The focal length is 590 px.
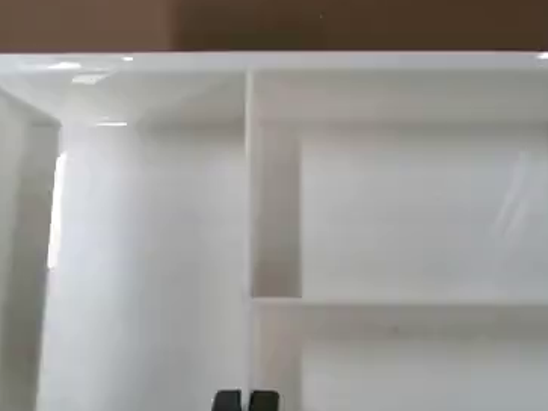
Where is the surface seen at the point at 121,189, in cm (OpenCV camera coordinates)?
(-5.1, -0.5, 19.9)

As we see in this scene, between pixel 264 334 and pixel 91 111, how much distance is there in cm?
9.2

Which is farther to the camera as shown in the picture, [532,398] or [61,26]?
[61,26]

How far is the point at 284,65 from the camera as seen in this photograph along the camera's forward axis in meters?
0.172

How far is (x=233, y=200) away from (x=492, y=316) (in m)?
0.093

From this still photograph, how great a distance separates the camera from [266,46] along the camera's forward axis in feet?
0.823

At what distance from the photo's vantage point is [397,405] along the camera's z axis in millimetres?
184

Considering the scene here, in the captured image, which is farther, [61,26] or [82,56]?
[61,26]

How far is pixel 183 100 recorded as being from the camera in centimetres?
18.6

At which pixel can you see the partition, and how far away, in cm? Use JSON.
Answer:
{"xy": [429, 209], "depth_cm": 19.3}

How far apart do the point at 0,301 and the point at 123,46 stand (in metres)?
0.123

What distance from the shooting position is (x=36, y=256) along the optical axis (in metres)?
0.194

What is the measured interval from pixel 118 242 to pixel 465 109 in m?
0.122

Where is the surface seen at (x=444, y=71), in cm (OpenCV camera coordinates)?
(5.0, -3.9, 17.2)

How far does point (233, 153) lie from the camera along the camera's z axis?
0.199m

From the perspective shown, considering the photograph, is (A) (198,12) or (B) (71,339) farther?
(A) (198,12)

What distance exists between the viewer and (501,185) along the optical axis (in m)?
0.194

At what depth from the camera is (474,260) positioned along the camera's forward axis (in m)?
0.189
